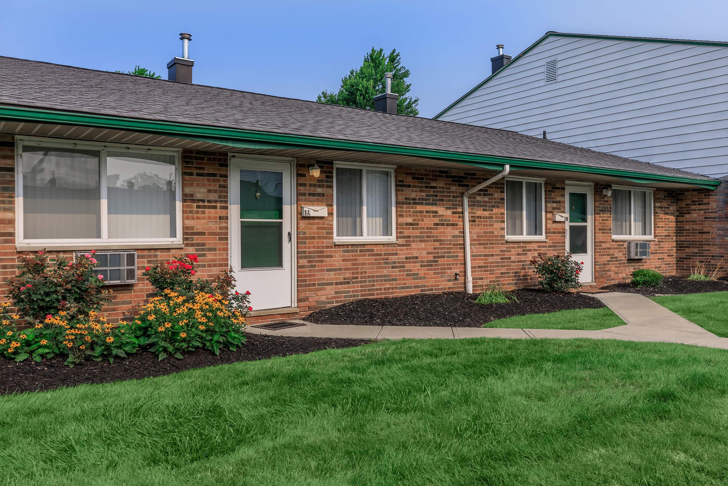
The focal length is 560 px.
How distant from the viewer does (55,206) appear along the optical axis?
6.71 metres

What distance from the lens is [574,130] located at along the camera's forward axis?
17.3m

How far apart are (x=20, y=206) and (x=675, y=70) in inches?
609

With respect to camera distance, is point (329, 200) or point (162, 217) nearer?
point (162, 217)

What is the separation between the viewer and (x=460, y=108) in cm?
2103

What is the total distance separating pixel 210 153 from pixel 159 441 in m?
4.97

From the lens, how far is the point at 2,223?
6301 millimetres

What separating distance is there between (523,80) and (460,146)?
392 inches

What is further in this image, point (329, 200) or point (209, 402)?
point (329, 200)

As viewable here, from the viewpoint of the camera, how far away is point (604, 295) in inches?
417

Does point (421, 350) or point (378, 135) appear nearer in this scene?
point (421, 350)

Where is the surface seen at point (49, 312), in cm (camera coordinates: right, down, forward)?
(-330, 73, 590)

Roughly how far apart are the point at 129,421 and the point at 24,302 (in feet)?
9.13

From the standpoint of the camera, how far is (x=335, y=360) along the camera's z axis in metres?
5.46

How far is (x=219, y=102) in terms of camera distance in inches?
366

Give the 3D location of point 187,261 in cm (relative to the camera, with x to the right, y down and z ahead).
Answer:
(-224, 23, 712)

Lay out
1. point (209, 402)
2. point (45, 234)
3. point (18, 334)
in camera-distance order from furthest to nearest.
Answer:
1. point (45, 234)
2. point (18, 334)
3. point (209, 402)

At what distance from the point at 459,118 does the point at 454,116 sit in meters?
0.29

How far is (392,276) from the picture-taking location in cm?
964

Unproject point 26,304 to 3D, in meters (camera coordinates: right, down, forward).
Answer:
(-3.46, 0.63, 5.77)

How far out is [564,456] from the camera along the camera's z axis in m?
3.27

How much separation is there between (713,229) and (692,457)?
13.3 m

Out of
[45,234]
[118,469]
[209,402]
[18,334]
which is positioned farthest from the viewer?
[45,234]
